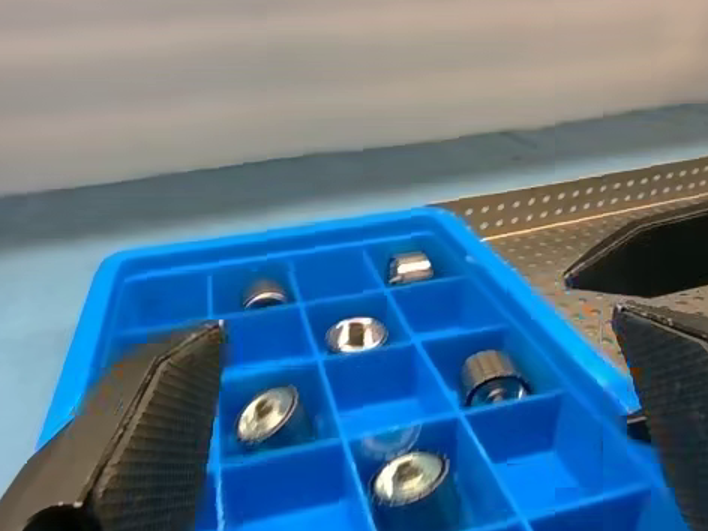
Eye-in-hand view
Quick check: how far is the spot at (x=356, y=359) from the spot at (x=113, y=345)?
Options: 126 mm | 69 mm | 231 mm | 37 mm
126 mm
Tell me whether the spot at (x=350, y=344) is closer to the camera than the spot at (x=500, y=134).
Options: No | Yes
Yes
Find the distance between the spot at (x=123, y=381) and the camera.
Options: 37 mm | 8 mm | 78 mm | 17 mm
78 mm
Is the spot at (x=48, y=467) less than 130 mm away from where the picture was taken?
Options: Yes | No
Yes
Checking: how far is the spot at (x=489, y=264) from my camera right now?
Options: 96 mm | 180 mm | 337 mm
337 mm
What is the true 3D distance from the spot at (x=500, y=134) to the spot at (x=48, y=467)?
Options: 733 mm | 395 mm
733 mm
What depth would a depth sensor at the camera report for the spot at (x=113, y=345)?
Options: 646 mm | 145 mm | 306 mm
306 mm
